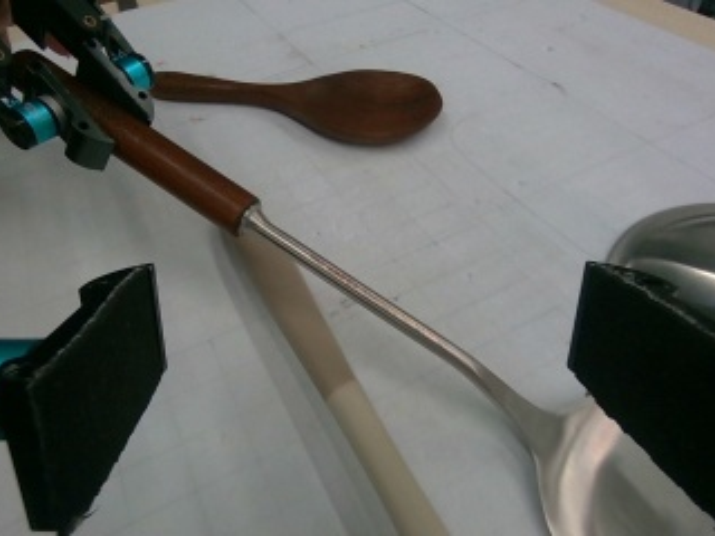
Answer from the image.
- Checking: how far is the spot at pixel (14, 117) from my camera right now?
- 16.4 cm.
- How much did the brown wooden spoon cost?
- Can't tell from the photo.
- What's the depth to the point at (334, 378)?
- 17.9 cm.
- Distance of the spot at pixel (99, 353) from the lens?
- 6.9 cm.
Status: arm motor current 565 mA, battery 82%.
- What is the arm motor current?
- 565 mA
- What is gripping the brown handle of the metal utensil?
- A black gripper with teal parts.
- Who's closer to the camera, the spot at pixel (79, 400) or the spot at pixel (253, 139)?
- The spot at pixel (79, 400).
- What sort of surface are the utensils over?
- A pale, marked tabletop.
